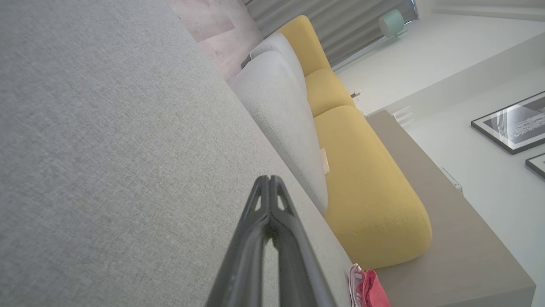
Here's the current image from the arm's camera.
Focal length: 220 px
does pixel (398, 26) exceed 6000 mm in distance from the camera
no

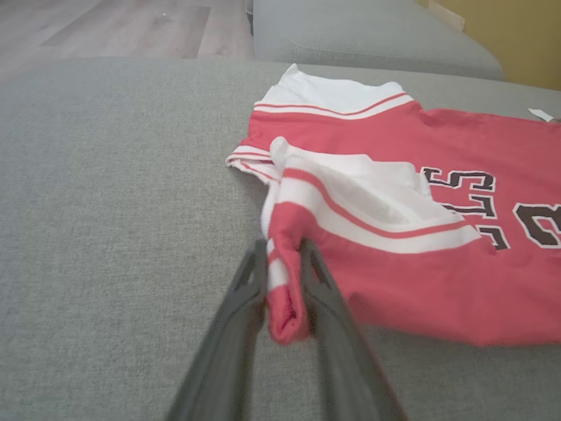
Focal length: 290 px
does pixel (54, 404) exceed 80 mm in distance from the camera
yes

